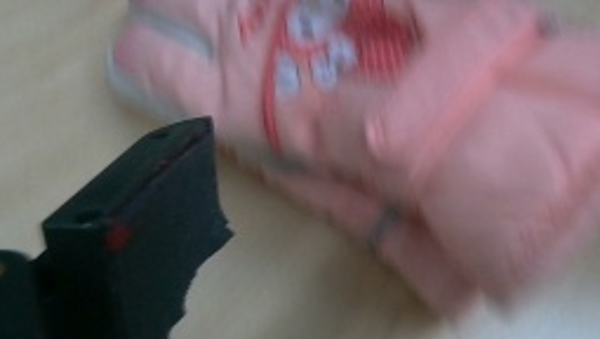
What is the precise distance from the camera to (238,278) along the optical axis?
0.205 m

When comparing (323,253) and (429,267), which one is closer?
(429,267)

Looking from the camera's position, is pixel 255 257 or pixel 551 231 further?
pixel 255 257

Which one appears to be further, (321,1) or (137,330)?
(321,1)

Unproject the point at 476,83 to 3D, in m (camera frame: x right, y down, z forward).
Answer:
(0.054, -0.026, 0.150)

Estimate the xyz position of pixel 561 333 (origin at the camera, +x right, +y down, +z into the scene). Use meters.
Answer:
(0.106, 0.067, 0.199)

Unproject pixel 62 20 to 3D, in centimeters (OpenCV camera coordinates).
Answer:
(-11.6, -7.4, 26.4)

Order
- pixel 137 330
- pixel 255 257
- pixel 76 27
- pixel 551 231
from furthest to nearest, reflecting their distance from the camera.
pixel 76 27, pixel 255 257, pixel 551 231, pixel 137 330

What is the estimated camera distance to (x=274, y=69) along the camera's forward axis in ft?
0.574

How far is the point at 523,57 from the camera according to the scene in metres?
0.154

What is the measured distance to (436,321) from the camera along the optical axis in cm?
20.0

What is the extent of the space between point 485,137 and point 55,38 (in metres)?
0.211

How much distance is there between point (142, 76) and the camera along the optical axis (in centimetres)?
19.7

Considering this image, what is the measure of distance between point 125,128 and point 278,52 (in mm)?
93

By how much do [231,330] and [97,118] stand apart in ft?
0.364

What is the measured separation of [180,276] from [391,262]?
122 millimetres

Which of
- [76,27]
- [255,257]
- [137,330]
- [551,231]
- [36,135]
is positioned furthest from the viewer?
[76,27]

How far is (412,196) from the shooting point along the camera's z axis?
0.512 ft

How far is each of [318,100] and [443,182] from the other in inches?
1.98

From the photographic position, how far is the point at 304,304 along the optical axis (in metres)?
0.201

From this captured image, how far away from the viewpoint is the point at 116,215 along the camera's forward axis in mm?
71

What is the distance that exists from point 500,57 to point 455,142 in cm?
3.2

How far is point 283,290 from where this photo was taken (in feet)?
0.668
